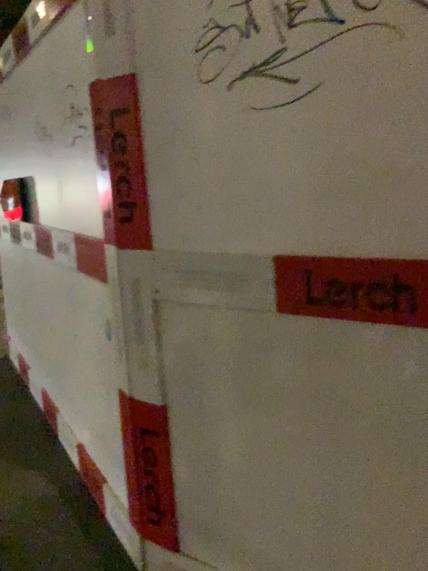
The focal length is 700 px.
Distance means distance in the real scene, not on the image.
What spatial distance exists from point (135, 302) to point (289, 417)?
0.65 meters

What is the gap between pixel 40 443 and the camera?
12.1 feet

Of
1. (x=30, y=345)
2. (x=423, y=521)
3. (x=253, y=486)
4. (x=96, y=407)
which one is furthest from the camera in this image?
(x=30, y=345)

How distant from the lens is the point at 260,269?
1.83 m

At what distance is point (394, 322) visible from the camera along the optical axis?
156 cm

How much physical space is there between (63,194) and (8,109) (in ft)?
5.84

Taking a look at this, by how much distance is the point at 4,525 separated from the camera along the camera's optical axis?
2.82 meters

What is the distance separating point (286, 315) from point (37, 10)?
6.27 ft

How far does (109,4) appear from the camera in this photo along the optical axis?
2.09 meters

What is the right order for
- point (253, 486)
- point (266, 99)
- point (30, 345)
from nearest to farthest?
point (266, 99) < point (253, 486) < point (30, 345)

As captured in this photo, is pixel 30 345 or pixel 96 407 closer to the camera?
pixel 96 407

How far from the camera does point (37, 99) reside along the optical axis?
3292 mm

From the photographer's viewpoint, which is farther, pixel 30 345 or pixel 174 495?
pixel 30 345

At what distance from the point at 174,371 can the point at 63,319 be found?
51.0 inches

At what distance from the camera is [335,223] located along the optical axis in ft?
5.40

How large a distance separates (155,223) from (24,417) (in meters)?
2.40

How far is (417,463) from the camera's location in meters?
1.59

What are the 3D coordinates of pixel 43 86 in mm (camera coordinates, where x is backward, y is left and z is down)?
(-3164, 753, -883)

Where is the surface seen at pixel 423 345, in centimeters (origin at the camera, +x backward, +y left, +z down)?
(-153, -46, 13)

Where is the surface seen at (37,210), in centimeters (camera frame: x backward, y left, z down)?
(-352, 87, -37)

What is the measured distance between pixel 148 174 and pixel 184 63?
0.35 metres

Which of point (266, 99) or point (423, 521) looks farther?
point (266, 99)

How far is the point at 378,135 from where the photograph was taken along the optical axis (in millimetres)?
1528
